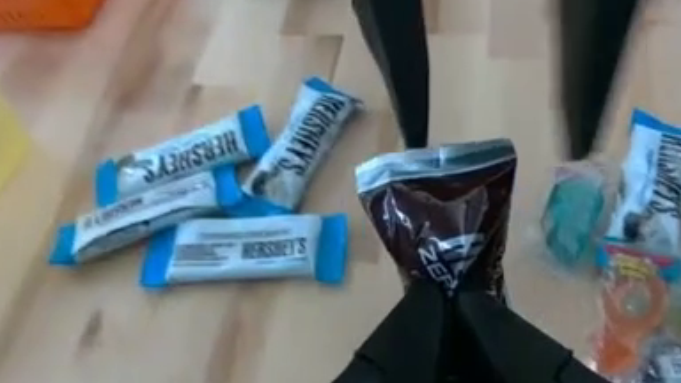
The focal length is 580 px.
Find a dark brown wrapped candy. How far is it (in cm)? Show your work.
Pixel: (440, 217)
Endpoints: (364, 208), (508, 220)
Span in pixels = √((508 - 364)² + (220 - 208)²) = 144 px
Real span ≈ 2.7 cm
Distance = focal length · real span / span in pixels = 580 · 2.7 / 144 = 10.9 cm
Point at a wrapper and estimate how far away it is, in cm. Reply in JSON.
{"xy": [442, 281], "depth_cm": 10.4}
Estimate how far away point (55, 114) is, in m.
0.339
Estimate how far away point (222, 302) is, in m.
0.259
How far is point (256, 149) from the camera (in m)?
0.296
